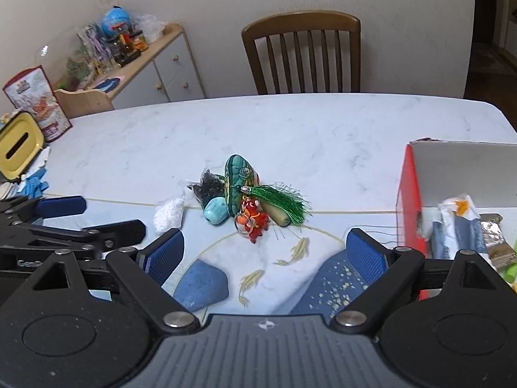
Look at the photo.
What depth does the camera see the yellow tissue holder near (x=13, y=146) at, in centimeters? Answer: 57.0 cm.
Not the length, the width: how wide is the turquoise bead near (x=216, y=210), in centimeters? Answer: 3.5 cm.
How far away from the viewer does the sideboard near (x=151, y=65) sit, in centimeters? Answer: 95.9 cm.
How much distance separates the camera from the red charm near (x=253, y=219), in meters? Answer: 0.364 m.
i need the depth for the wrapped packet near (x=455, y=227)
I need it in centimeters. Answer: 24.4 cm.
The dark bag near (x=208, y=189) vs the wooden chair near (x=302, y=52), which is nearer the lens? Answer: The dark bag.
